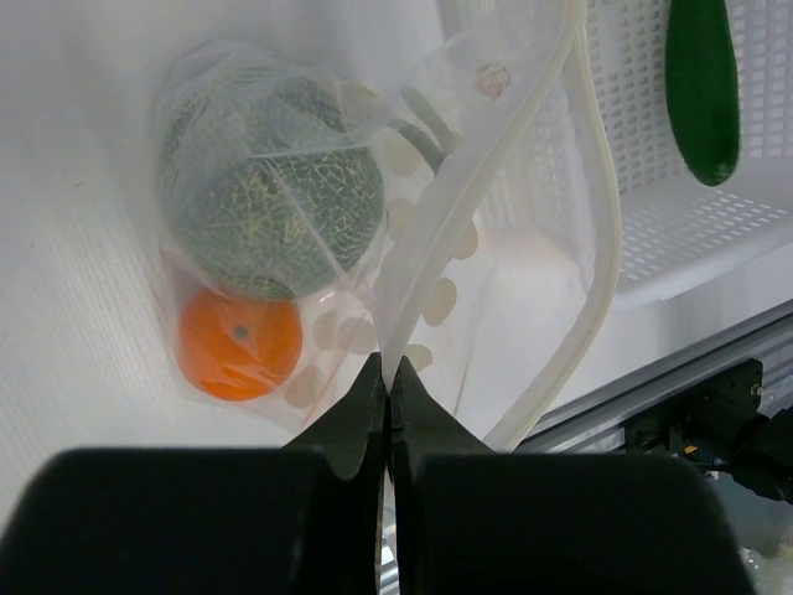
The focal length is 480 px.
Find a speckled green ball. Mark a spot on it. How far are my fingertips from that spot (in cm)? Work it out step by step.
Where the fingertips would meet: pixel (392, 364), depth ~ 14.9 cm
Speckled green ball: pixel (270, 226), depth ~ 26.7 cm
Forward = object depth - fingertip depth = 26.7 - 14.9 = 11.8 cm
Right of the fingertips ~ -6.9 cm
Down from the fingertips ~ -6.1 cm
Straight-line distance = sqrt(forward**2 + right**2 + down**2) = sqrt(11.8**2 + (-6.9)**2 + (-6.1)**2) = 15.0 cm
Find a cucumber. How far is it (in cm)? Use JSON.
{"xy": [703, 108], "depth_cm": 38.0}
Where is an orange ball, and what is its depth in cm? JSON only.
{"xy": [238, 343], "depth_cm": 31.2}
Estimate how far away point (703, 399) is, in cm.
52.7
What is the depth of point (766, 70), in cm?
38.2
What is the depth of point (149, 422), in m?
0.335
